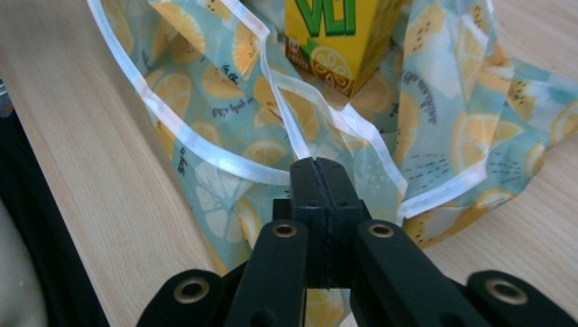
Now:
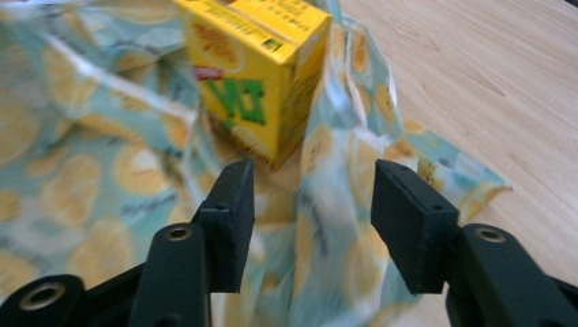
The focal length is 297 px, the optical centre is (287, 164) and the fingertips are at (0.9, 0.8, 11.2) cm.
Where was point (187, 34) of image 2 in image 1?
out of view
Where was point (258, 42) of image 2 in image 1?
out of view
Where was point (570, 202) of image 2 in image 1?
out of view
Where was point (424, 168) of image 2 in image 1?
[513, 85]
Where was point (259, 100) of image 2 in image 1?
[353, 2]
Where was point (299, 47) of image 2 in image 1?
out of view
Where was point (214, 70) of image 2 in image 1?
out of view
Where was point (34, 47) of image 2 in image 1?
out of view
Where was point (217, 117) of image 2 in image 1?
[296, 43]
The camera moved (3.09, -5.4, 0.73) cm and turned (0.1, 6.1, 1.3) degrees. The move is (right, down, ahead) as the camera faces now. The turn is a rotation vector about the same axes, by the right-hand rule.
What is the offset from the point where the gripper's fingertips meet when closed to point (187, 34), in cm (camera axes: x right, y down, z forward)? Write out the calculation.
In image 1: out of view, so can't triangulate
Estimated depth ≈ 14.5 cm
Right of the camera = (x - centre x) × depth / focal length = (187 - 287) × 14.5 / 297 = -4.9 cm
Down from the camera = (y - centre y) × depth / focal length = (34 - 164) × 14.5 / 297 = -6.3 cm
From the fingertips = (right, down, depth) - fingertips = (-4.9, -6.3, 14.5) - (0.9, 0.8, 11.2) = (-5.8, -7.1, 3.3) cm
Would closing now pinch that exact spot? no
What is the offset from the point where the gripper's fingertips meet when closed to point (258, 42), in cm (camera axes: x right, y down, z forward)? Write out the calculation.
In image 1: out of view, so can't triangulate
Estimated depth ≈ 12.3 cm
Right of the camera = (x - centre x) × depth / focal length = (258 - 287) × 12.3 / 297 = -1.2 cm
Down from the camera = (y - centre y) × depth / focal length = (42 - 164) × 12.3 / 297 = -5.1 cm
From the fingertips = (right, down, depth) - fingertips = (-1.2, -5.1, 12.3) - (0.9, 0.8, 11.2) = (-2.1, -5.9, 1.1) cm
Would closing now pinch that exact spot? no
